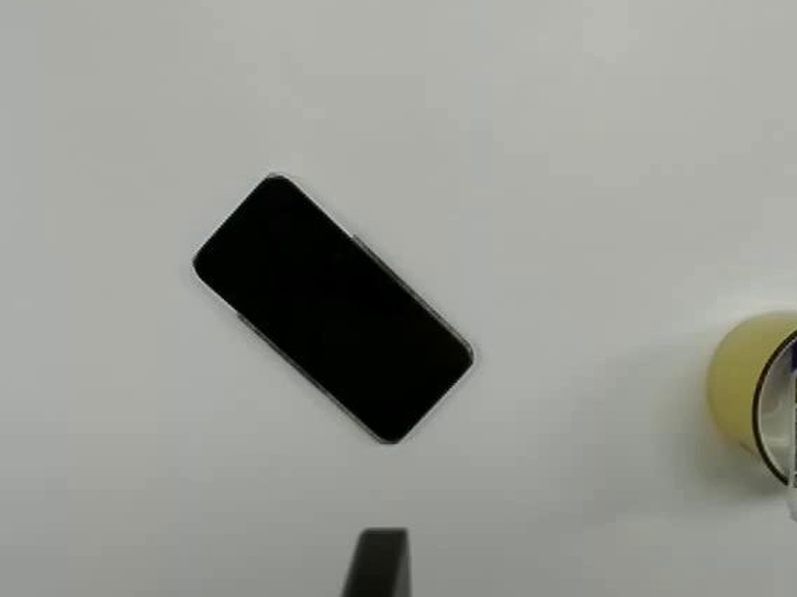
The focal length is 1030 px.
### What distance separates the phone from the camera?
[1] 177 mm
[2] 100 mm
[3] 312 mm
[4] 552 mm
[4]

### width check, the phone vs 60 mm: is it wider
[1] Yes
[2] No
[1]

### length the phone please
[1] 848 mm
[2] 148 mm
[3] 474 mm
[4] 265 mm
[2]

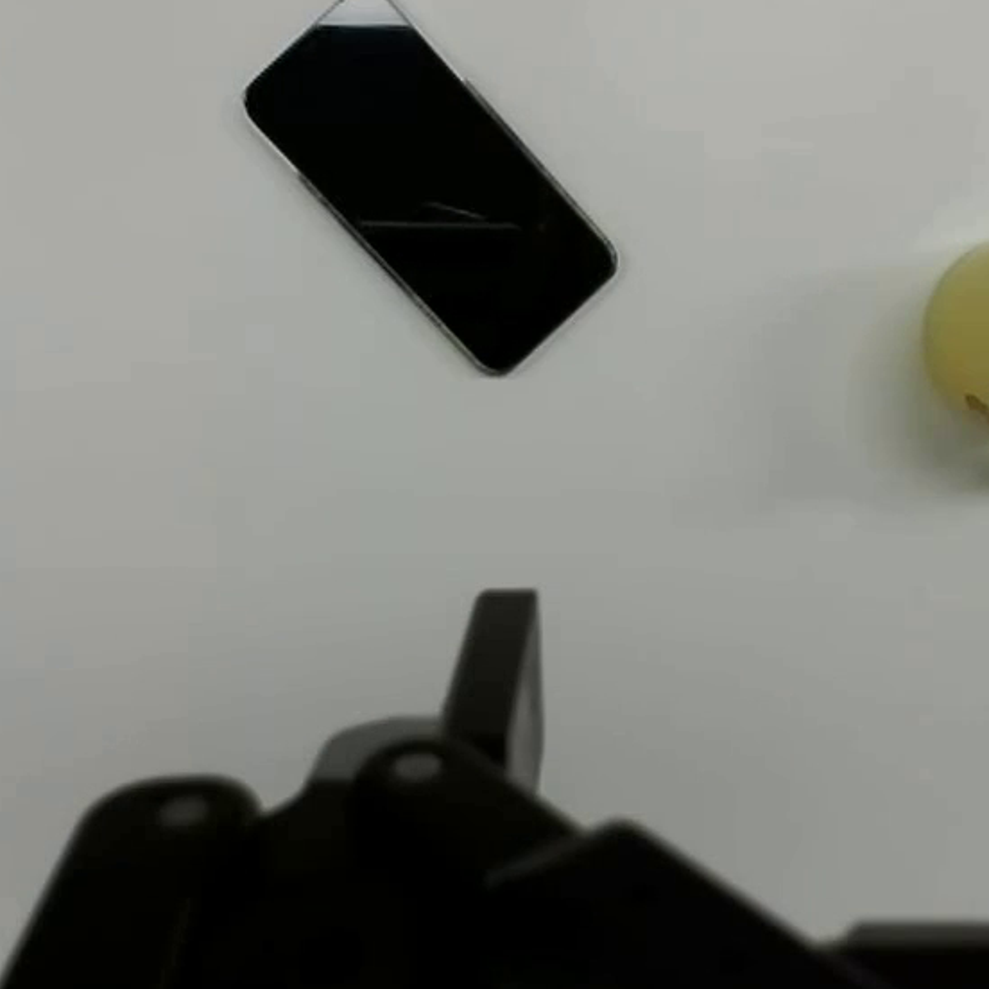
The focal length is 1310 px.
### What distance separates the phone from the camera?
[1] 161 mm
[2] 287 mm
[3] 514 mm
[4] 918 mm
[3]

